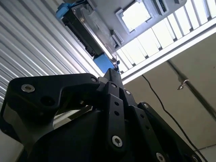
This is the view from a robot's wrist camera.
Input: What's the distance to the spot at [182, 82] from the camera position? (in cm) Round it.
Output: 50 centimeters
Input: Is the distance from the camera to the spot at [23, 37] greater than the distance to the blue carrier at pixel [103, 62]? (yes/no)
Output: yes
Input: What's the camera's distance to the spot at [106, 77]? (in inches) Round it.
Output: 6 inches
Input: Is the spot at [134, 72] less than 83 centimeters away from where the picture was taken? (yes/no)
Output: yes
